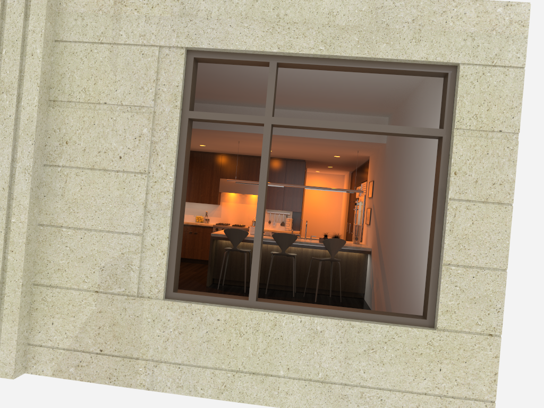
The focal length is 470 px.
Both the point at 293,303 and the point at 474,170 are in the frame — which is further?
the point at 293,303

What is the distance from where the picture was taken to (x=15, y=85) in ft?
13.4

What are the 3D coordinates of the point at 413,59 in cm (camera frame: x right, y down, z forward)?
(117, -119, 389)

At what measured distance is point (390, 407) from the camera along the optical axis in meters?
3.88

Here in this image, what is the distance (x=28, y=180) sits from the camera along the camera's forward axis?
160 inches

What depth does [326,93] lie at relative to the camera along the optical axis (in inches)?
242

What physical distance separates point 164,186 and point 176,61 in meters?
1.10

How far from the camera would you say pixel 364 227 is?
8.94m

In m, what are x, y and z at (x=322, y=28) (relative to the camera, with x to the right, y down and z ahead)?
(0.43, -1.47, 3.95)

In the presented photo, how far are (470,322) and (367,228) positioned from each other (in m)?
4.75

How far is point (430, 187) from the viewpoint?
445cm

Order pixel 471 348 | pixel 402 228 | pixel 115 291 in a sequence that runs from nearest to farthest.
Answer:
pixel 471 348 → pixel 115 291 → pixel 402 228

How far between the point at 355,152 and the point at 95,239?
564 centimetres

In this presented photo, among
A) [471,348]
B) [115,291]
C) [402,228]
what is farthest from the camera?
[402,228]

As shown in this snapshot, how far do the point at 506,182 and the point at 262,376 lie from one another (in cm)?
257

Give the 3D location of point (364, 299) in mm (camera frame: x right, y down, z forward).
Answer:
(1595, 1650, 8152)

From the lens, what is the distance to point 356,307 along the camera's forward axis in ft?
24.3

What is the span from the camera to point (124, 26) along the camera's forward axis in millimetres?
4134

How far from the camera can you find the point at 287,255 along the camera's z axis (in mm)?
7863

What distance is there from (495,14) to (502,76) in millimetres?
516

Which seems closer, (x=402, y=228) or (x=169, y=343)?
(x=169, y=343)

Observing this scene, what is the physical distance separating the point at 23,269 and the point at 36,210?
1.73 ft

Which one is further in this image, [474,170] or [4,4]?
[4,4]
